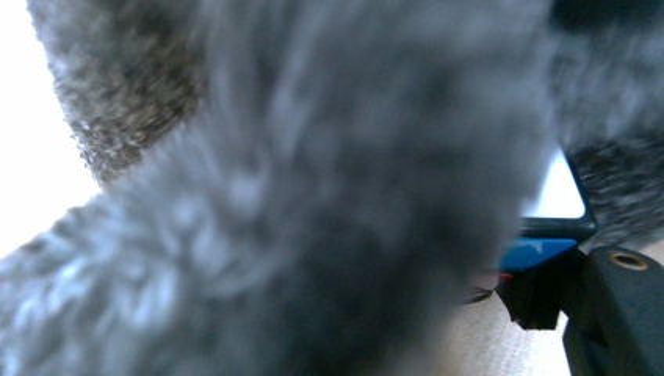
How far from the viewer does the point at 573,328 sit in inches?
2.65

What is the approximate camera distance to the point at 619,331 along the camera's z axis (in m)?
0.052

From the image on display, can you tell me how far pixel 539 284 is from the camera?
71 mm

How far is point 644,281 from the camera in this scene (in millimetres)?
58
